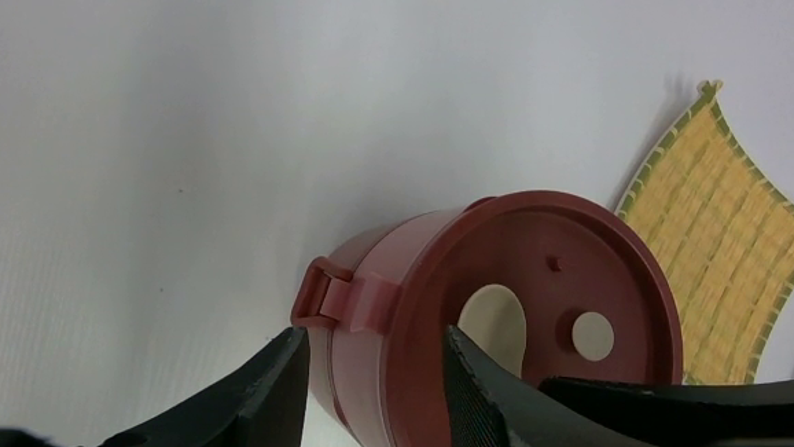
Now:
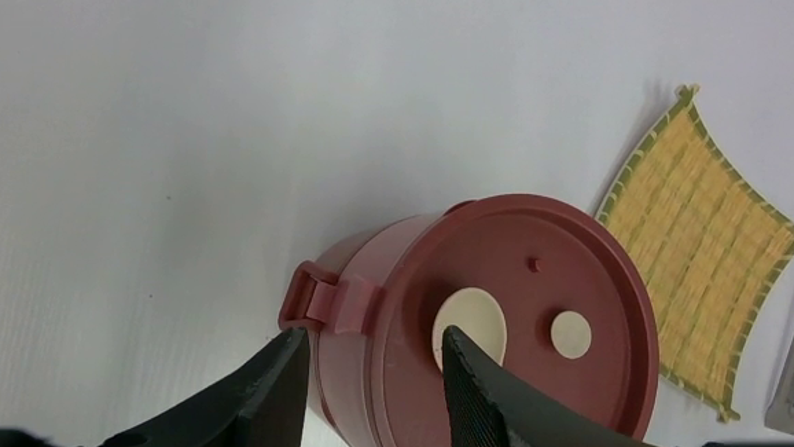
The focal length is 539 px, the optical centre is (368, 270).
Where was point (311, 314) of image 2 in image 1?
[324, 311]
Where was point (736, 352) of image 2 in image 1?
[756, 355]
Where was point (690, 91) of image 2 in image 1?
[713, 87]
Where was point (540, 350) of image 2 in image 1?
[561, 351]
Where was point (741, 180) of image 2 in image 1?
[763, 179]
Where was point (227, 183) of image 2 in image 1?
[239, 177]
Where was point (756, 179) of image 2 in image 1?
[778, 178]
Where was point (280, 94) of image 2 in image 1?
[294, 86]
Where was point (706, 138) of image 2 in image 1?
[728, 135]
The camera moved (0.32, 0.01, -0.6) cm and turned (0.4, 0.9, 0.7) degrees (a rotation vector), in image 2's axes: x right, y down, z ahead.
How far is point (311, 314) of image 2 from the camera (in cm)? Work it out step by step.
Same point in image 1: (324, 311)
Lens distortion: small
With the camera's turn undone = (324, 311) rotated by (-0.4, -0.9, -0.7) degrees = (316, 315)
Disparity in x = 316 - 311 = 5 px, too small to triangulate
Depth by eye: about 25.5 cm
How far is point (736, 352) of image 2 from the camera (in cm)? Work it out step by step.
Same point in image 1: (756, 355)
Lens distortion: small
With the camera's turn undone = (756, 355) rotated by (-0.4, -0.9, -0.7) degrees = (745, 353)
Disparity in x = 745 - 736 = 9 px, too small to triangulate
Depth by eye: about 50.0 cm
